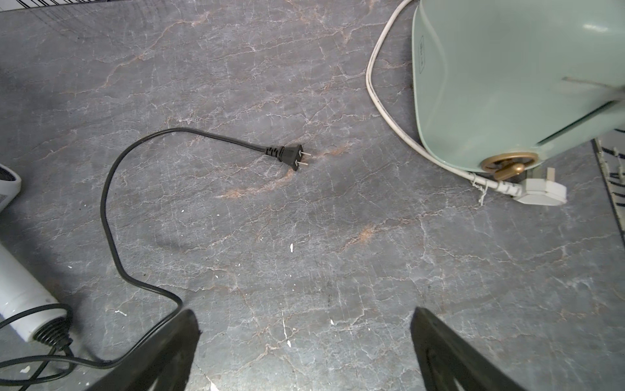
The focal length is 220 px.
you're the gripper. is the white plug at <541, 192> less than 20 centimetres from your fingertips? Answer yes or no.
No
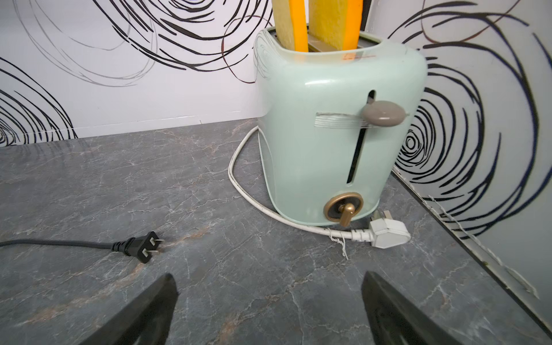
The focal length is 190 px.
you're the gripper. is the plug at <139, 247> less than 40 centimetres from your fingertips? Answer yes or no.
Yes
